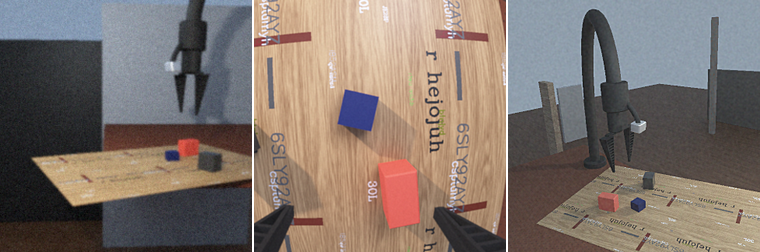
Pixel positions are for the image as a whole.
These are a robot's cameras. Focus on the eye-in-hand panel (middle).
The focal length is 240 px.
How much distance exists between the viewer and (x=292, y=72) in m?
0.218

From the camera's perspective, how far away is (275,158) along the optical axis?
22.4cm

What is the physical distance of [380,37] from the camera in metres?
0.226

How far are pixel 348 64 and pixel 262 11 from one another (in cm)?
10.7

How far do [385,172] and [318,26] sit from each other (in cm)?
15.2

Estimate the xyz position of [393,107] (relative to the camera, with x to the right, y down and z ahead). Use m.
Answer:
(0.013, -0.018, 0.235)

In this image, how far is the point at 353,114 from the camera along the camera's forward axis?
0.207 m

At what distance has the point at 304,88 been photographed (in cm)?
22.2

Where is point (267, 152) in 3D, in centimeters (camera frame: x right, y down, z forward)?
(-11.2, 2.7, 22.3)

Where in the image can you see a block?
[358,110]

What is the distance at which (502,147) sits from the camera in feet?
0.846

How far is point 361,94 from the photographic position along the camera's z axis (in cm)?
20.6

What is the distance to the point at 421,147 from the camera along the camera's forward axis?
0.799 feet
